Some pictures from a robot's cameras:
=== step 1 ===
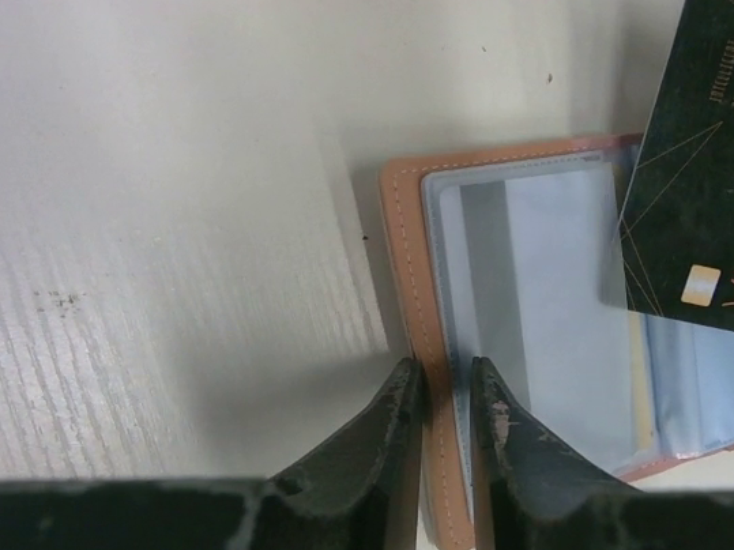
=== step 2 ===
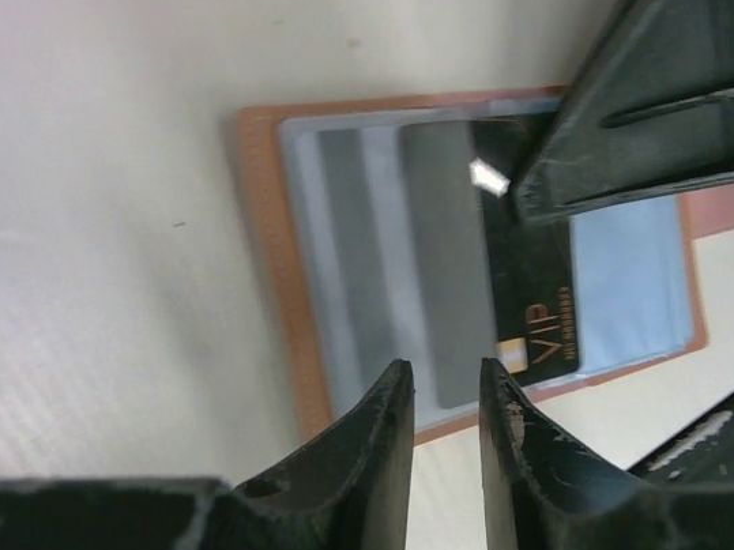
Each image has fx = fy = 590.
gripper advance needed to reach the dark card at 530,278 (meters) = 0.044
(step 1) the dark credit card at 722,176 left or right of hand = right
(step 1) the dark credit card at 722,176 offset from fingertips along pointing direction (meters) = 0.042
